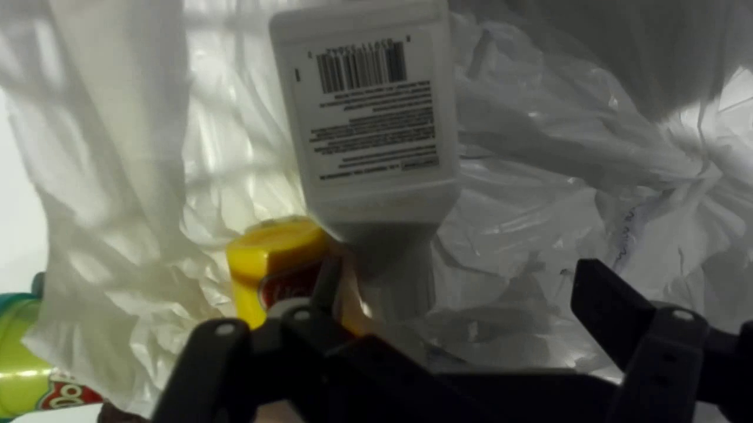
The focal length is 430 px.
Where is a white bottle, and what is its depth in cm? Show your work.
Location: (362, 50)
Opposite edges: (300, 168), (456, 154)
Size in pixels = √((456 - 300)² + (168 - 154)²) = 157 px
Real size ≈ 5.1 cm
Distance = focal length · real size / size in pixels = 430 · 5.1 / 157 = 14.0 cm
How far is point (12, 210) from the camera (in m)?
0.182
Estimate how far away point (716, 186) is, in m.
0.172
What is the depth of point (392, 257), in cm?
15.9
